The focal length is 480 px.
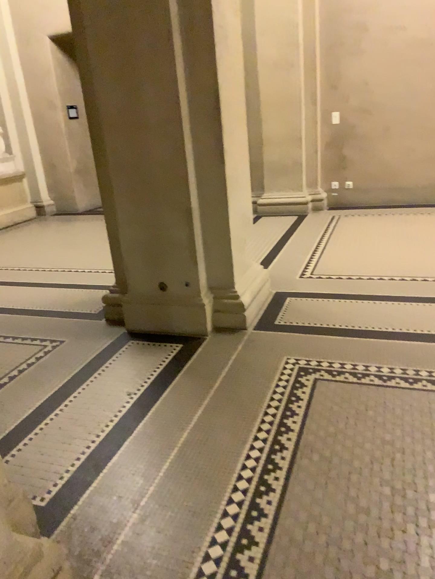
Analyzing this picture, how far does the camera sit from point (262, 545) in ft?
5.22

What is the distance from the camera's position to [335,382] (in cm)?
247

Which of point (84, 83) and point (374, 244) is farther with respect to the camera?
point (374, 244)

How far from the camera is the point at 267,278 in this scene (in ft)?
12.2

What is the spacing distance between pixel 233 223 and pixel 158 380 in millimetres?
1133

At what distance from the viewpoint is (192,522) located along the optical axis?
170 centimetres

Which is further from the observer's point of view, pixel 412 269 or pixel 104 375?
pixel 412 269

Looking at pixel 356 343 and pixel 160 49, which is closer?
pixel 160 49

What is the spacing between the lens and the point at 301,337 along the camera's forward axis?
300 centimetres

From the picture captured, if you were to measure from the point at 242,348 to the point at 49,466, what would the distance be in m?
1.28

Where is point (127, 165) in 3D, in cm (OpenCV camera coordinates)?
(-55, -73, 296)

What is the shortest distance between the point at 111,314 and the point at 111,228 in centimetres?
67

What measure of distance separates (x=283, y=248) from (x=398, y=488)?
3.22 m

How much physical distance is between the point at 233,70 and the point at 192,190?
80 centimetres

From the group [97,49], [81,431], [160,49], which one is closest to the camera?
[81,431]

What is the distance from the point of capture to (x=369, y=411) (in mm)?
2211

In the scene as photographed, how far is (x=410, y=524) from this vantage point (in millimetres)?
1621

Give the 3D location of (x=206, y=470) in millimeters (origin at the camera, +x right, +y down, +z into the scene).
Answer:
(-42, 763, 1951)

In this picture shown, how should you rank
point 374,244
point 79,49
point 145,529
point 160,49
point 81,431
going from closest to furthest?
point 145,529 → point 81,431 → point 160,49 → point 79,49 → point 374,244

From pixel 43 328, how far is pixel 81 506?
6.40 ft

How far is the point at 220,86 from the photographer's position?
291cm

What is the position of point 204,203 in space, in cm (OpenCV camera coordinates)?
(-8, -51, 305)

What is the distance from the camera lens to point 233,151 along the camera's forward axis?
3045mm
